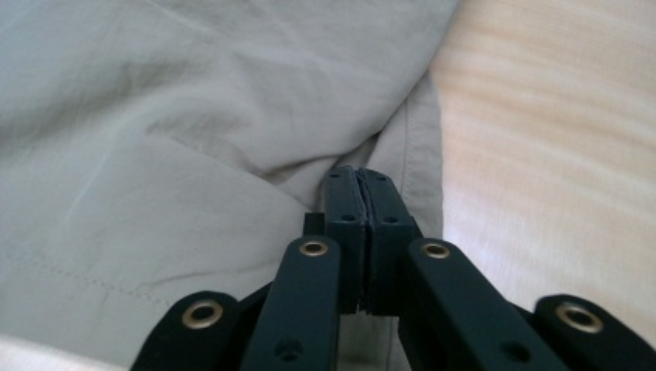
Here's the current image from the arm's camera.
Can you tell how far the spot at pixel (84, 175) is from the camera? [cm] 12.7 cm
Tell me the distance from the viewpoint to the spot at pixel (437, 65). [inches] 6.2 in
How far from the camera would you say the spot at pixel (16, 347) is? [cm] 9.4 cm
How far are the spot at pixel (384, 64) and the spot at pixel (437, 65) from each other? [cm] 2.6 cm
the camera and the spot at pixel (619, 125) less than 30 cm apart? yes
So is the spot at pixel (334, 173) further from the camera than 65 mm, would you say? yes
